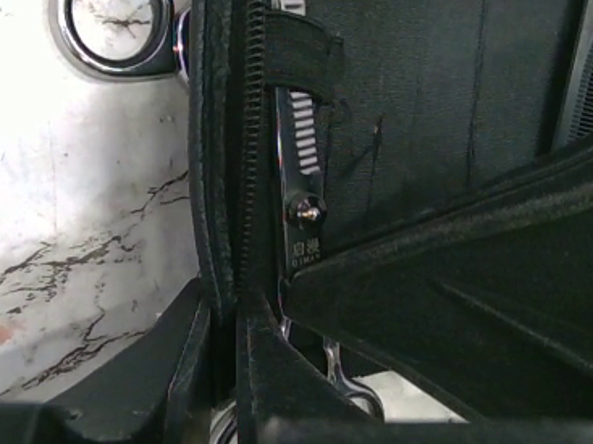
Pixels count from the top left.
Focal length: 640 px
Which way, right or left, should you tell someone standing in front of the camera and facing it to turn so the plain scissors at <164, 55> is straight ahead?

Right.

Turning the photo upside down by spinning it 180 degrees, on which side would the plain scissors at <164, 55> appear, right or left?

Right.

